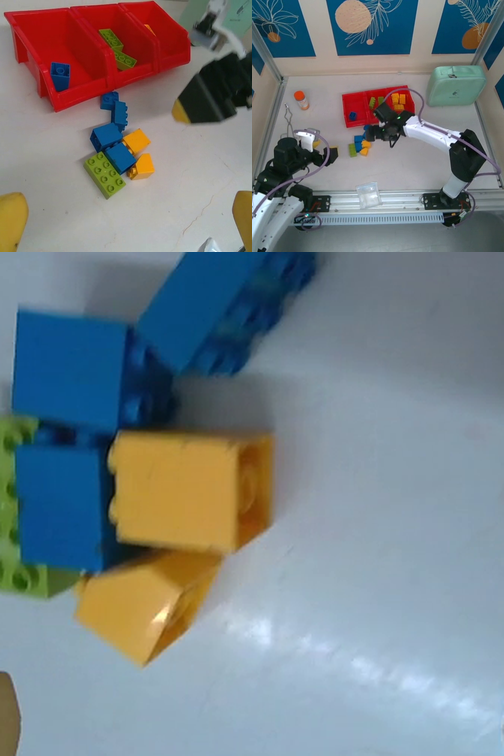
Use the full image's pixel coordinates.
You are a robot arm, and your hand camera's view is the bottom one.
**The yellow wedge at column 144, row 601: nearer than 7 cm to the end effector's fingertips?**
no

